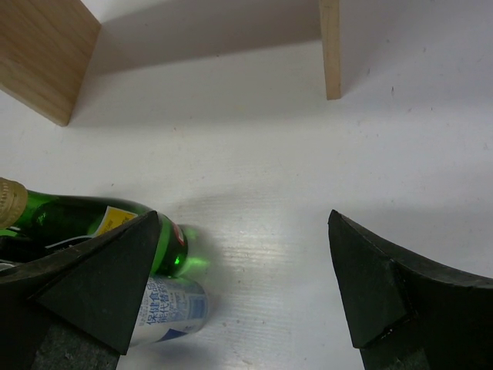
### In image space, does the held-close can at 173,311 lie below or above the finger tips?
below

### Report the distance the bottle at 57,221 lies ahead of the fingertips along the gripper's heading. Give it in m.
0.021 meters

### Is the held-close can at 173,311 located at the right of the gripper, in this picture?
no

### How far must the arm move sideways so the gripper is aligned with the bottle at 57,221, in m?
0.119 meters to the left

